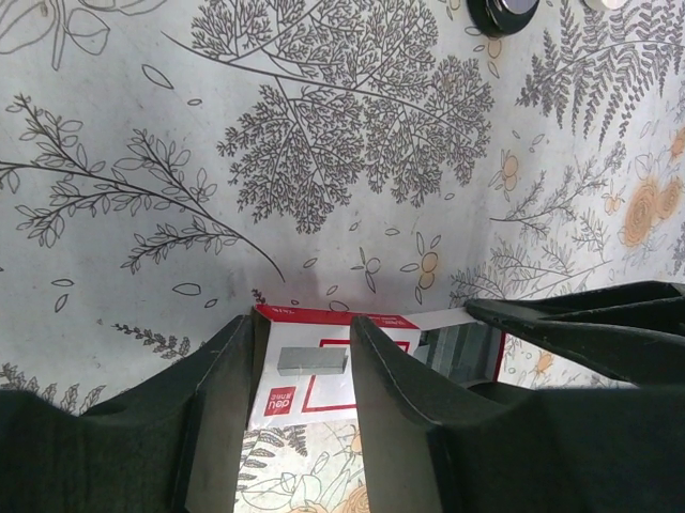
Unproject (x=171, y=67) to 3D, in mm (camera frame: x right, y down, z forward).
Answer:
(-44, -49, 117)

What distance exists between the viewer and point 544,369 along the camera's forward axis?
28.8 centimetres

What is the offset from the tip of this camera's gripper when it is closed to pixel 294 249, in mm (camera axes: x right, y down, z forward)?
(-3, -23, 6)

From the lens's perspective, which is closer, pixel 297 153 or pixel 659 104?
pixel 297 153

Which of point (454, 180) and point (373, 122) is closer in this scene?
point (373, 122)

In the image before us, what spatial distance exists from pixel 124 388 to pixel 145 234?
0.153 feet

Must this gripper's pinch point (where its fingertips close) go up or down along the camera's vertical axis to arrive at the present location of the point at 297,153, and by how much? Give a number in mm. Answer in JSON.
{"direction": "up", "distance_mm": 53}

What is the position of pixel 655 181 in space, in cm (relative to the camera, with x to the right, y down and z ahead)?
(20.2, -4.9, 31.2)

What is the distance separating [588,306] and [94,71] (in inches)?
7.83

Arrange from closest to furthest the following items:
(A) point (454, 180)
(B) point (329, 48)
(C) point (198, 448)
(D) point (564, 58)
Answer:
(C) point (198, 448) < (B) point (329, 48) < (A) point (454, 180) < (D) point (564, 58)

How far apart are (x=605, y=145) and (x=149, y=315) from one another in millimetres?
251

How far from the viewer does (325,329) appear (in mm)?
152

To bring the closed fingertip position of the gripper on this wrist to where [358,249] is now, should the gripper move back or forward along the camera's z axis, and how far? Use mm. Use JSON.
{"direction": "forward", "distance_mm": 23}

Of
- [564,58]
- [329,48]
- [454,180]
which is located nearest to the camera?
[329,48]

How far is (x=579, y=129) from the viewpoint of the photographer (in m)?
0.242

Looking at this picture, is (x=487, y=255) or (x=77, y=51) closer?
(x=77, y=51)

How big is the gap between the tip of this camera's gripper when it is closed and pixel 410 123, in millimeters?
82

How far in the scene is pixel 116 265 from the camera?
4.74 inches

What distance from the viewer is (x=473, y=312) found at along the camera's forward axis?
0.679 feet

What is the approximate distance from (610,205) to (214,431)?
278 millimetres

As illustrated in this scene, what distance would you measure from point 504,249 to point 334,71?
12.9 centimetres

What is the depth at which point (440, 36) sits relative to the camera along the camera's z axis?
170mm

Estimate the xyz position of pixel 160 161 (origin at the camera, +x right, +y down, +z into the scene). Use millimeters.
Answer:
(-49, -26, 121)

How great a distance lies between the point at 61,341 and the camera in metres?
0.117

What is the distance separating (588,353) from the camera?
16.3cm

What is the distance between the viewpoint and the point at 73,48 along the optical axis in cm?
10.2

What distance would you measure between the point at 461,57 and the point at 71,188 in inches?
5.70
